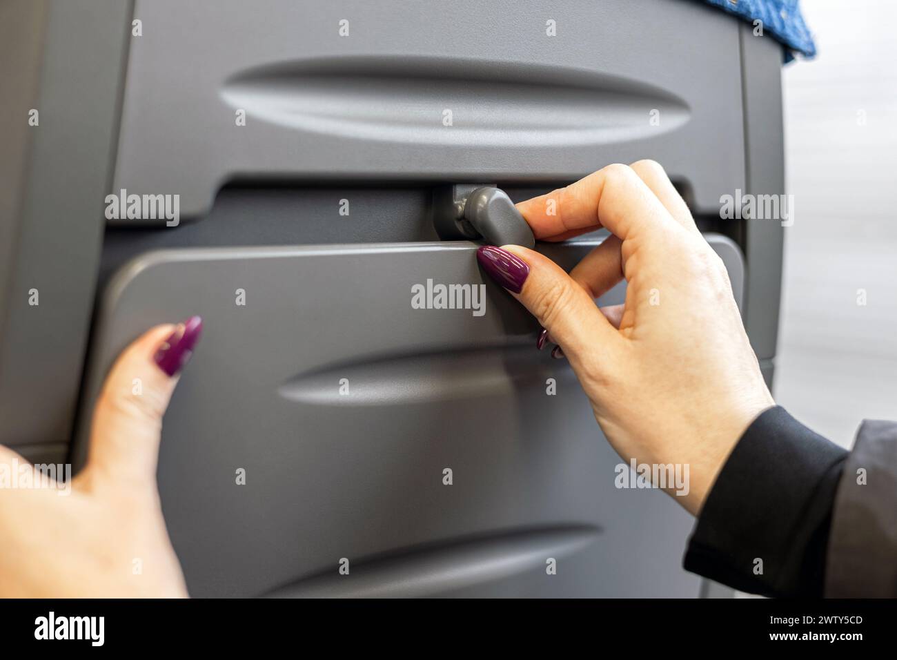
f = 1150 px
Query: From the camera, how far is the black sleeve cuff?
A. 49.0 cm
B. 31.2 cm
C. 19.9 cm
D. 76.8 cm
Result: A
